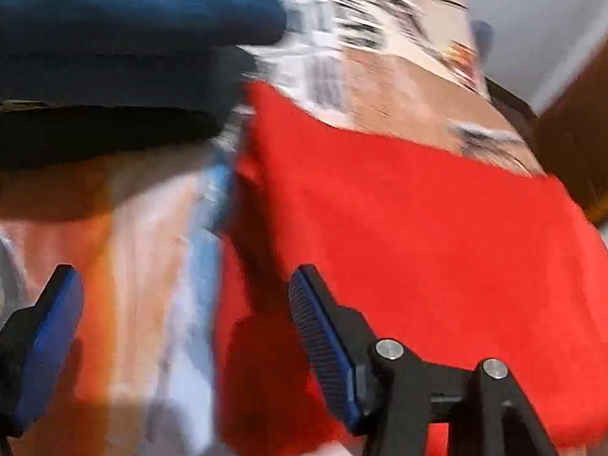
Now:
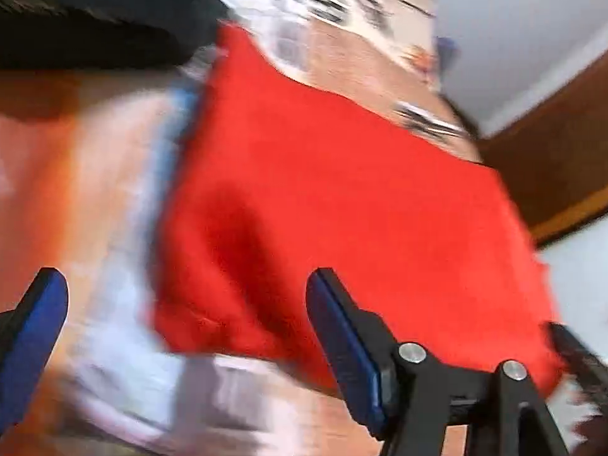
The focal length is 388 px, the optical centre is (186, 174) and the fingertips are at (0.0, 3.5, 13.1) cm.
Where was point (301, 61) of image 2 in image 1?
[341, 102]
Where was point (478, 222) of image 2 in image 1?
[551, 242]
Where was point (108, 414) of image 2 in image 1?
out of view
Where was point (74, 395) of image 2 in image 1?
out of view
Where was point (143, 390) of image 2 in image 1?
out of view
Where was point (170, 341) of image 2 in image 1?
[230, 452]
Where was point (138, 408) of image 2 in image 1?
out of view
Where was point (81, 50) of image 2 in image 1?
[105, 136]
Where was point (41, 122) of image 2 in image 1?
[70, 224]
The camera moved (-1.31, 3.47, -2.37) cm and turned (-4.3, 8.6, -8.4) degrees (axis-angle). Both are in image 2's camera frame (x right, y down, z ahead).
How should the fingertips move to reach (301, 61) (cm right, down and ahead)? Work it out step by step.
Match in image 1: (341, 102)
Lens distortion: too large to triangulate
Depth by eye ~ 31.3 cm
Right of the camera ~ 9.9 cm
Down from the camera ~ -9.7 cm
From the fingertips = (right, down, depth) - fingertips = (9.9, -9.7, 31.3) - (0.0, 3.5, 13.1) = (9.9, -13.2, 18.2) cm
Would closing now pinch that exact spot? no
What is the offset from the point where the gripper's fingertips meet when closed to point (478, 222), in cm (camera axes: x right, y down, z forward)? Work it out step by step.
Match in image 1: (551, 242)
Lens distortion: too large to triangulate
Depth by eye ~ 24.6 cm
Right of the camera ~ 23.6 cm
Down from the camera ~ 3.8 cm
From the fingertips = (right, down, depth) - fingertips = (23.6, 3.8, 24.6) - (0.0, 3.5, 13.1) = (23.6, 0.3, 11.5) cm
Would closing now pinch that exact spot? no
